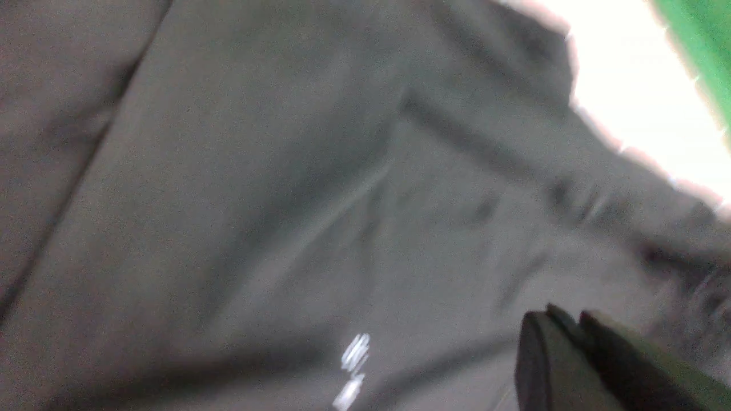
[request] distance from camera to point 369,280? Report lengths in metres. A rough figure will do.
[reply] 0.31
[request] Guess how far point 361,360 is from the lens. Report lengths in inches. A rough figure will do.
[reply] 12
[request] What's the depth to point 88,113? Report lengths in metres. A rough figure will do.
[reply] 0.26
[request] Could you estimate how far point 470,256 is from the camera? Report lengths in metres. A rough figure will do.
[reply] 0.34
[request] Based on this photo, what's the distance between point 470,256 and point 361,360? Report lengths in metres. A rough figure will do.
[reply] 0.10
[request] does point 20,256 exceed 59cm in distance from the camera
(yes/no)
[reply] no
